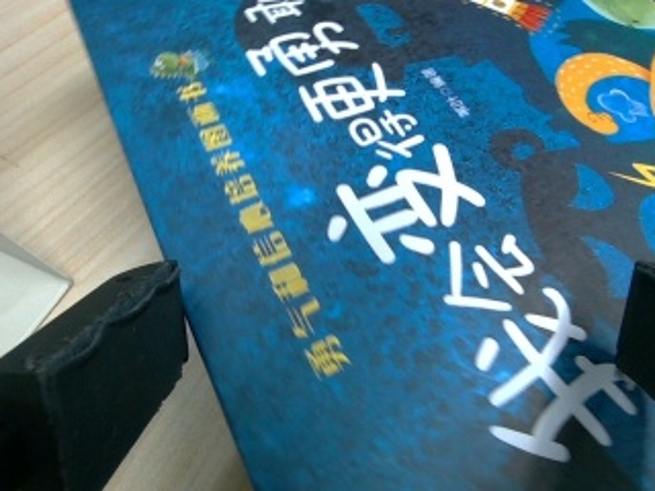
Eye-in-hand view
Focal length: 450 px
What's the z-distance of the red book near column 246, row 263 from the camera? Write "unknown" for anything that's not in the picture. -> unknown
